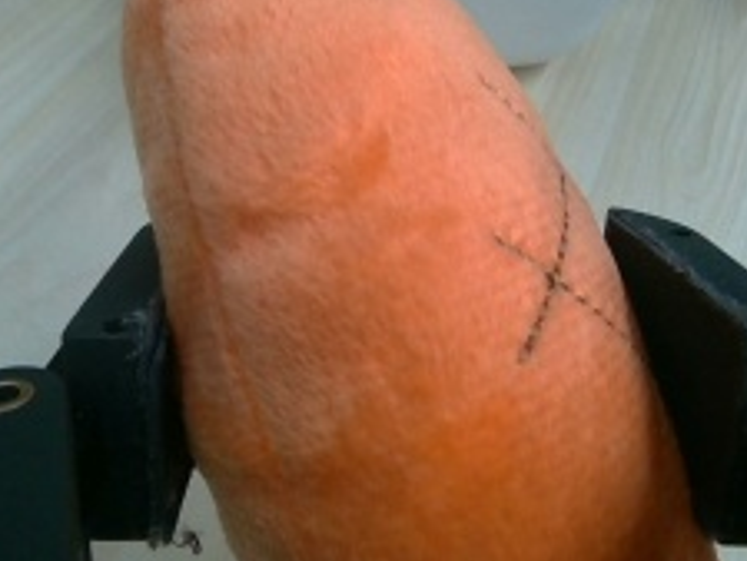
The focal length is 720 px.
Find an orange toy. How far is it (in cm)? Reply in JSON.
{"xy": [433, 446], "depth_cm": 6.7}
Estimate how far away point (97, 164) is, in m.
0.24
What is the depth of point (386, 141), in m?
0.07
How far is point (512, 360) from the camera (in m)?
0.07
